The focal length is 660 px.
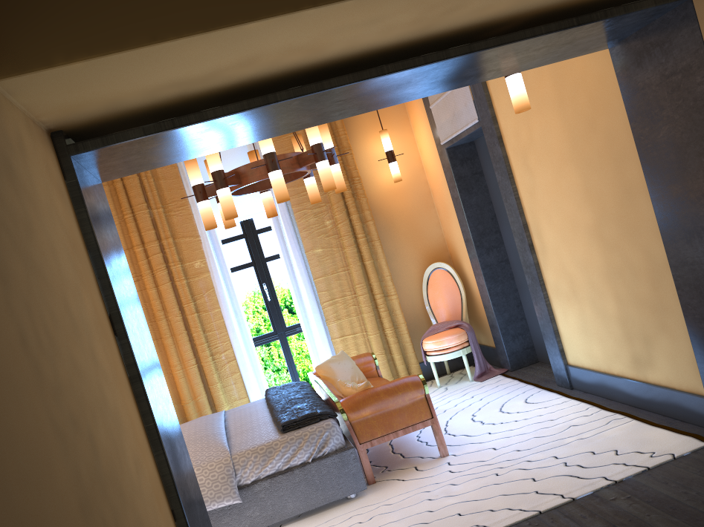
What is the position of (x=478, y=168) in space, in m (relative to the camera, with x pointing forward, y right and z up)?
(6.12, 1.17, 0.88)

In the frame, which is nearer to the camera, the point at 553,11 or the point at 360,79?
the point at 360,79

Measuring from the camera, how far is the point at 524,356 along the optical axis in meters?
6.15

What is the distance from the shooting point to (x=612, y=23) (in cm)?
269

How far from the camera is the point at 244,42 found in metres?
1.90

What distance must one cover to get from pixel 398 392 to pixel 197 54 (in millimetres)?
2929

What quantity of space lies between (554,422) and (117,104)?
3.54 meters

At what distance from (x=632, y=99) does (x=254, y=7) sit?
2.13 meters

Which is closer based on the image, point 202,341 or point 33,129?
point 33,129

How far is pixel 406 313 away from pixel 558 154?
9.34 ft

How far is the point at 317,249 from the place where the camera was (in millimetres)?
6474

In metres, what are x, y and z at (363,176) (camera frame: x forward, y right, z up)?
(6.74, 0.12, 0.89)

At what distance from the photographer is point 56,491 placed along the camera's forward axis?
118cm

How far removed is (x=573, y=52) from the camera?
3.04 metres

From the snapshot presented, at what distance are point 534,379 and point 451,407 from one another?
77 cm

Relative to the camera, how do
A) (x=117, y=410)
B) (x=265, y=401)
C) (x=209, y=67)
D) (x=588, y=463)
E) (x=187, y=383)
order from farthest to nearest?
(x=187, y=383), (x=265, y=401), (x=588, y=463), (x=209, y=67), (x=117, y=410)

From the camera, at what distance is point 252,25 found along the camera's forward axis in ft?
5.86

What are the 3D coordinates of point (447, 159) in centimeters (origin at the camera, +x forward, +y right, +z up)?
(610, 88, 96)

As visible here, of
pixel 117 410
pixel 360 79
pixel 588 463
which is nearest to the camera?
pixel 117 410

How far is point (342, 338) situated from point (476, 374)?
1339mm

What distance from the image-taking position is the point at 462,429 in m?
4.88

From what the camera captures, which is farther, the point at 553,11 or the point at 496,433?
the point at 496,433

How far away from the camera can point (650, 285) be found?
3.81 m
